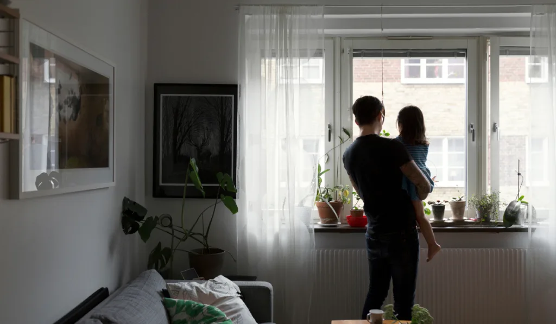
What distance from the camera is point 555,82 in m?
3.38

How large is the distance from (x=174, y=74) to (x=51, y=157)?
1.58 meters

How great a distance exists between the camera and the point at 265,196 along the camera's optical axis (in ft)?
11.1

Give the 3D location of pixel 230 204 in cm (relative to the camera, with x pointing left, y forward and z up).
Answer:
(29, 316, -26)

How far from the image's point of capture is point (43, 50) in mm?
1992

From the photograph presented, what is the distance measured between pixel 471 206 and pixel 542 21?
1341 mm

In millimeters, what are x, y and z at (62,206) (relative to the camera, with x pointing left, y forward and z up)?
(929, 2207, -192)

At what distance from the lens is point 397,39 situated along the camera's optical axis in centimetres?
375

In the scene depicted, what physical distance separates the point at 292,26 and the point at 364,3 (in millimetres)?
545

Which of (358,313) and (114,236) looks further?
(358,313)

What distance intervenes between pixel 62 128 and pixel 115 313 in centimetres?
81

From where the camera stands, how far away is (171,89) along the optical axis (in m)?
3.48

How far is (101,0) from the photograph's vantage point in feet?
8.85

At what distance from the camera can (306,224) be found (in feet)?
11.1

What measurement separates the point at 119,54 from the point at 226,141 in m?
0.91

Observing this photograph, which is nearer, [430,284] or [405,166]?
[405,166]

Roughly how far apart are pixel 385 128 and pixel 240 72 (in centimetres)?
118

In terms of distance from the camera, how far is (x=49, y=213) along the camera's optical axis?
2.09 metres

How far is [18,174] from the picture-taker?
181cm

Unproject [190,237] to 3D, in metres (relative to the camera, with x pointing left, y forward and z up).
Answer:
(0.60, 3.55, -0.53)

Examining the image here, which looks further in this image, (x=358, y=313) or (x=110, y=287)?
(x=358, y=313)
